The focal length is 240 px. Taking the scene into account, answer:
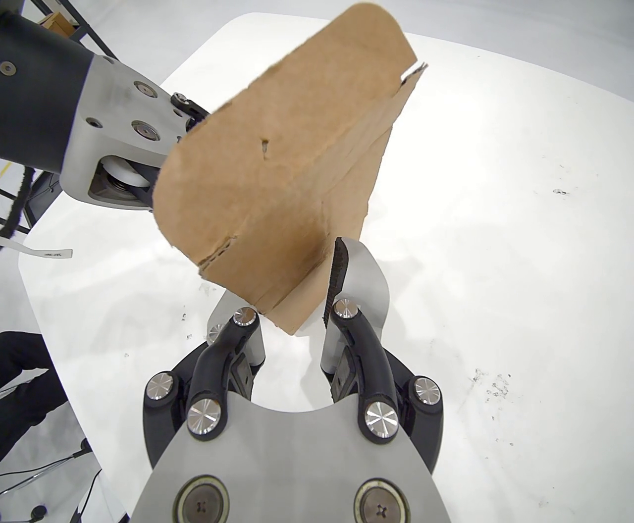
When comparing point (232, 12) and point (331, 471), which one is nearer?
point (331, 471)

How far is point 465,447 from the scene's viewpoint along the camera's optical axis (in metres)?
0.146

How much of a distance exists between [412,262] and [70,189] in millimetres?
217

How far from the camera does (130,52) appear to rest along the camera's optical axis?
1.818m

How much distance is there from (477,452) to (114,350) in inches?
13.02

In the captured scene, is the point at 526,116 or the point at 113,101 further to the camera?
the point at 526,116

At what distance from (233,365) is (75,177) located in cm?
9.6

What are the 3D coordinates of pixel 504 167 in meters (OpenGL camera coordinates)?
(0.185, 0.079, -0.199)

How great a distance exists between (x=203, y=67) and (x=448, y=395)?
54.5 centimetres

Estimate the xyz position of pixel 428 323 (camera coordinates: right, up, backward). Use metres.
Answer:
(0.098, -0.054, -0.178)

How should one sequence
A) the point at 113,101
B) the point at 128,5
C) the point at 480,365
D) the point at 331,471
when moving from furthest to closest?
the point at 128,5
the point at 480,365
the point at 113,101
the point at 331,471

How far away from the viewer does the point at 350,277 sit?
8.4cm

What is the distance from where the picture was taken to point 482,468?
13.9cm

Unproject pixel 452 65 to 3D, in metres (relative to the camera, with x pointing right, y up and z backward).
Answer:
(0.177, 0.219, -0.252)

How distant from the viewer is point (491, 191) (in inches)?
7.71

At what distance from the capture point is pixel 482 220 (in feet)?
0.626

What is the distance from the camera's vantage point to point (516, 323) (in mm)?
161

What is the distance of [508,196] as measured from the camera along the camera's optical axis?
7.49 inches

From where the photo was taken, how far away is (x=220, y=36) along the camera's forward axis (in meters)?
0.411

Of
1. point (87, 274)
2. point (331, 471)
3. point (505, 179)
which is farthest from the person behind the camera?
point (87, 274)

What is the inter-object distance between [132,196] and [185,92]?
0.365 metres

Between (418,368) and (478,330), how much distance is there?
0.053 m

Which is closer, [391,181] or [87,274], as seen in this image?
[391,181]
